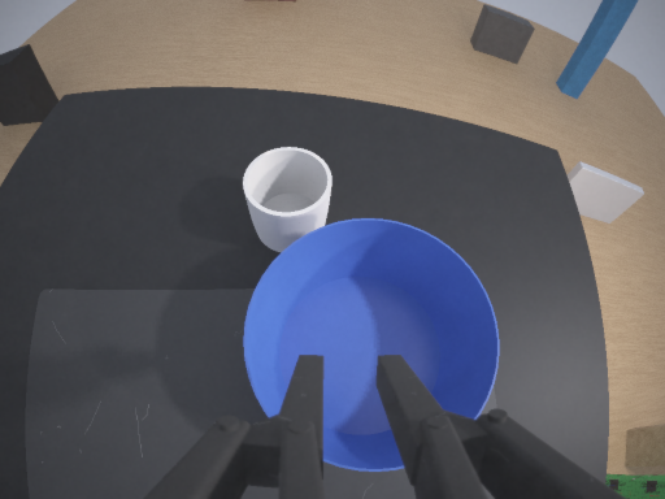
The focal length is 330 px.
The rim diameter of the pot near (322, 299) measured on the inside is 14.5 cm.
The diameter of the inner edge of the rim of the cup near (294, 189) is 5.7 cm.
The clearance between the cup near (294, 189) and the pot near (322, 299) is 2.0 cm.
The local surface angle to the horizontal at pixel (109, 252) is 0°.
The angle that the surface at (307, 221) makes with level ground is 89°.
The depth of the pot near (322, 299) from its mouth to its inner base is 6.0 cm.
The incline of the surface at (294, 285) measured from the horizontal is 72°.
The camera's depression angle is 63°.
